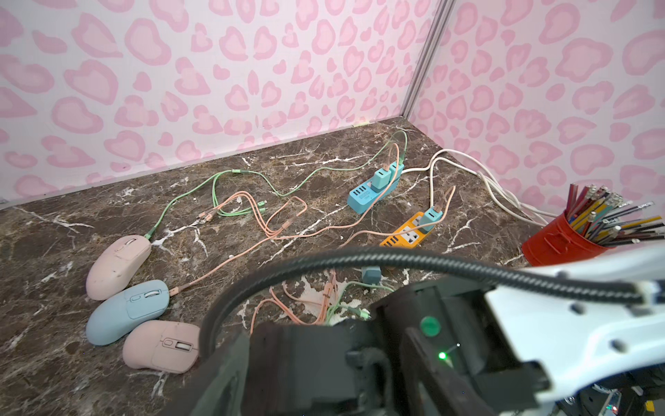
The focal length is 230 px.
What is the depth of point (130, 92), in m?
0.474
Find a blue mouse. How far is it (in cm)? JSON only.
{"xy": [139, 304], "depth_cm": 35.6}
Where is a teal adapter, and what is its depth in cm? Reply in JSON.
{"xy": [363, 194], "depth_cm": 56.5}
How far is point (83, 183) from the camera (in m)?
0.527
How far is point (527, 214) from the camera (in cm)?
64.7
